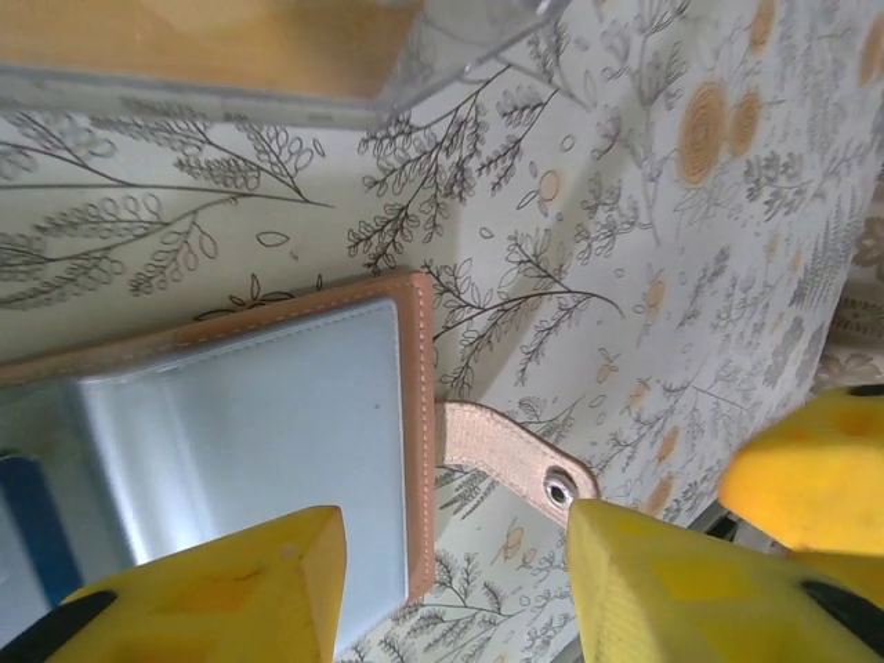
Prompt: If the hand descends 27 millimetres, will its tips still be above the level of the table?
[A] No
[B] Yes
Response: [B]

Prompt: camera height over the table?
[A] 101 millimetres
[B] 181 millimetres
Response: [A]

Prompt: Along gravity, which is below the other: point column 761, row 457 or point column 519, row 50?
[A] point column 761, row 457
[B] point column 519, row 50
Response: [B]

